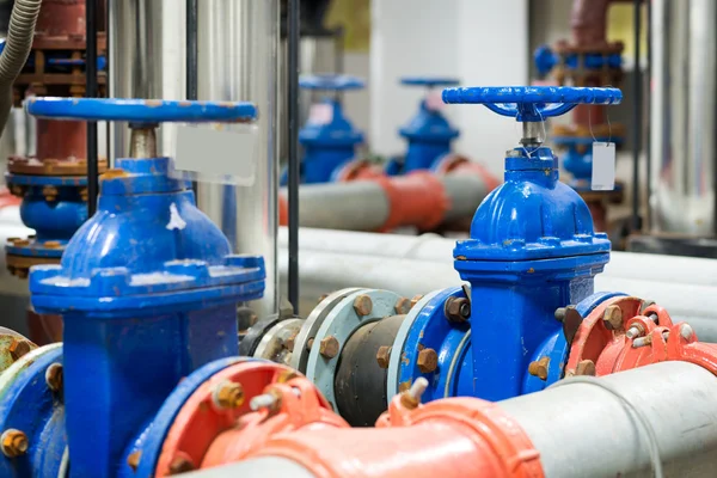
- Check whether the distance from the camera to the white hanging tag located at column 216, row 152 exceeds 3.8 ft.
- Yes
- Which lies at the greater depth: the red flange located at column 234, row 416 or the spot at column 524, row 140?
- The spot at column 524, row 140
- How far is the pipe flange located at column 342, row 332 from me, looking through this camera?
- 8.0 ft
- Taking depth into account, what's the distance between the pipe flange located at column 342, row 332 and the blue handwheel located at column 141, row 109?
- 2.0 ft
- The white hanging tag located at column 216, row 152 to the blue gate valve located at column 519, row 252, how far?
- 1.6 ft
- Taking the blue handwheel located at column 141, row 109 as the reference, how far behind it is the metal pipe located at column 390, row 201 in depth?
- 9.7 ft
- Seen from the camera, which is farther off, the blue gate valve located at column 519, row 252 or the spot at column 129, row 293?
- The blue gate valve located at column 519, row 252
